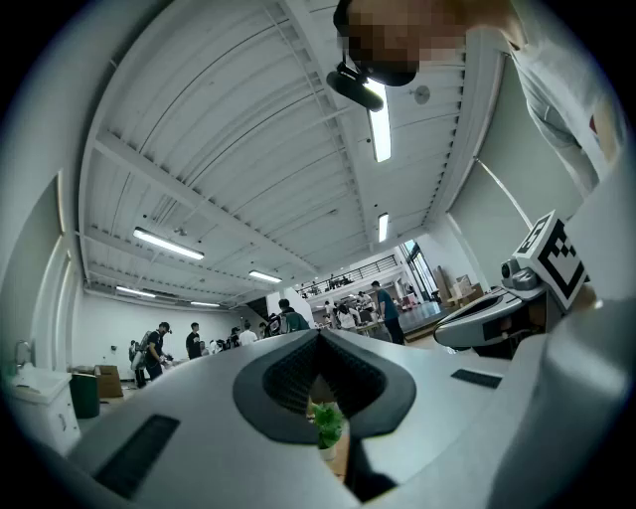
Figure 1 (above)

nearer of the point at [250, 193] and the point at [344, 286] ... The point at [250, 193]
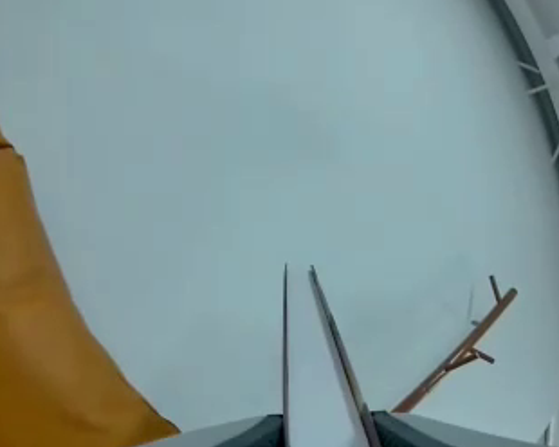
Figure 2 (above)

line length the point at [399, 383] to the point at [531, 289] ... 0.89 m
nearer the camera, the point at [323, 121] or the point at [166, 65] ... The point at [166, 65]
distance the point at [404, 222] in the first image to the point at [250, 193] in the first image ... 3.75 m
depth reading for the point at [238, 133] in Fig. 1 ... 1.14 m
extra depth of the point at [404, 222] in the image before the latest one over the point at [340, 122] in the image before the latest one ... 2.48 m
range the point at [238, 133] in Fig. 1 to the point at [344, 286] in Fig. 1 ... 5.68 m
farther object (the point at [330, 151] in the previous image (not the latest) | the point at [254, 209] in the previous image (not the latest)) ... The point at [254, 209] in the previous image (not the latest)
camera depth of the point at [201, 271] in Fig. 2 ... 0.59 m
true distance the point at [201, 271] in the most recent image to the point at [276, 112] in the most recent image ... 0.43 m
